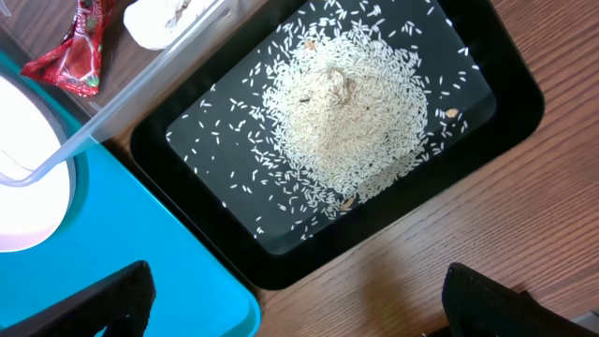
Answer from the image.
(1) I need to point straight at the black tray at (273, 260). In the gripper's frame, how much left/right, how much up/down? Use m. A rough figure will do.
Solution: Shift 0.02 meters to the left and 0.14 meters down.
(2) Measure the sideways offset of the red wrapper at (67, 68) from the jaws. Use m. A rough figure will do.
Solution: I'd say 0.19 meters to the left.
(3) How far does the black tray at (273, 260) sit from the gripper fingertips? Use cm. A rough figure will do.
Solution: 22 centimeters.
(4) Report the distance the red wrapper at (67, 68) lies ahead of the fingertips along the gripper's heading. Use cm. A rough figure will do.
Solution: 19 centimeters along the approach axis.
